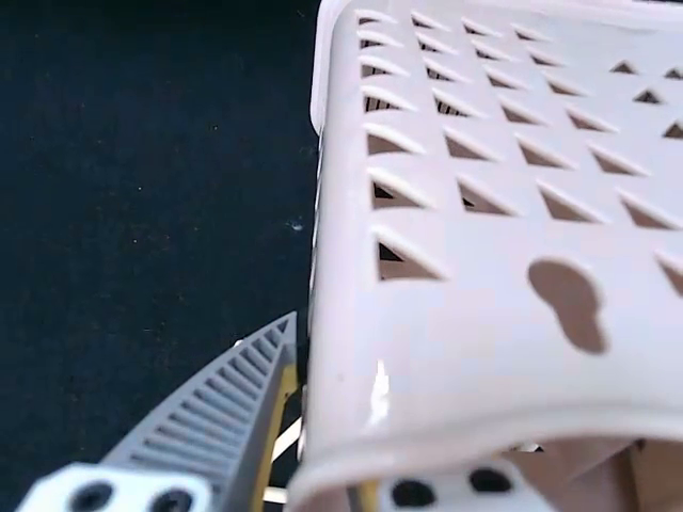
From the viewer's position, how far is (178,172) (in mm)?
283

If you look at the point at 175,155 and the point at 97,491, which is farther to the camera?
the point at 175,155

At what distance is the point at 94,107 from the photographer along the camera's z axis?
10.95 inches

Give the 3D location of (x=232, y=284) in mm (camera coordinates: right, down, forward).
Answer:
(-58, 20, 286)

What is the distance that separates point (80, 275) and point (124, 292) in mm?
26

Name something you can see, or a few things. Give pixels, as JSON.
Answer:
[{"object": "basket wall", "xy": [480, 213]}]

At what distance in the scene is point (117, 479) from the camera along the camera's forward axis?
73 millimetres

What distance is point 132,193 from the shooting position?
0.282 m

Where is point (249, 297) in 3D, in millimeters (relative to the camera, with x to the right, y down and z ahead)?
(-48, 28, 287)

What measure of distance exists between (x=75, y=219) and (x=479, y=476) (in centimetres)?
27.0

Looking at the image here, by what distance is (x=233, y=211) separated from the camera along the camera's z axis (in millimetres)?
286

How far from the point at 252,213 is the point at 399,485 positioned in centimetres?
23.0

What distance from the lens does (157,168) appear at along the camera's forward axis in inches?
11.11

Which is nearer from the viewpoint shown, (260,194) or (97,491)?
(97,491)

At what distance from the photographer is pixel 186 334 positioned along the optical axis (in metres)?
0.282

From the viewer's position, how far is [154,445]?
0.085 meters

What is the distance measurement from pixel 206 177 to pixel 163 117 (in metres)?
0.042
